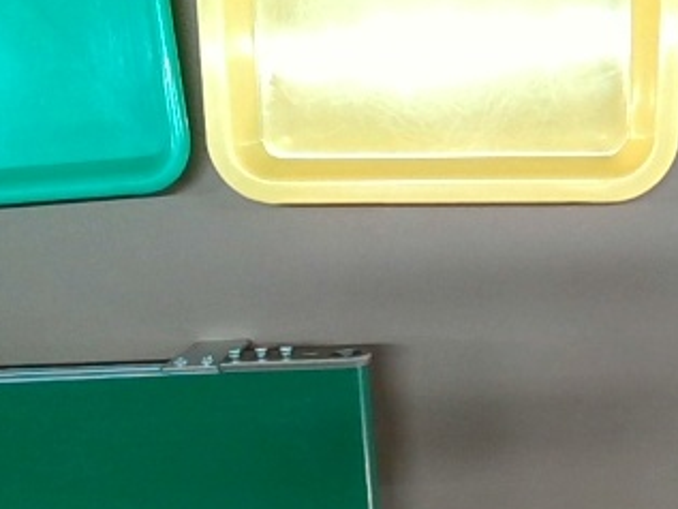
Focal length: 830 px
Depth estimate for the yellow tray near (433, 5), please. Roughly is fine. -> 48 cm or so.
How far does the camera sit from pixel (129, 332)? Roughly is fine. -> I'd say 54 cm.
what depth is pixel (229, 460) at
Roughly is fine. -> It's roughly 47 cm from the lens.
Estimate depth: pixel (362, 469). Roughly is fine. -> Pixel (362, 469) sits about 46 cm away.
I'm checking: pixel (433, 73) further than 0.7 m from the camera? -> No
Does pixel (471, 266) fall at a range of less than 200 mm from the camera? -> No
